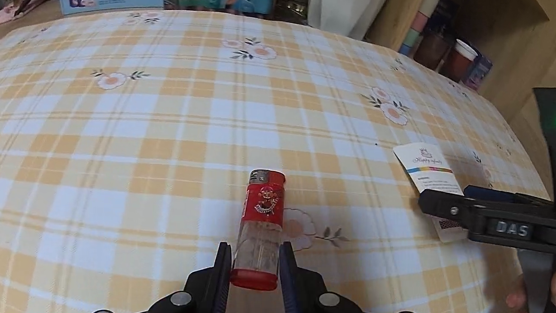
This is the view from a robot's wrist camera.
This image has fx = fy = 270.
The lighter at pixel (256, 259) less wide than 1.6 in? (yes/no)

Yes

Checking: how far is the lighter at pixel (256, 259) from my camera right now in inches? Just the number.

4.5

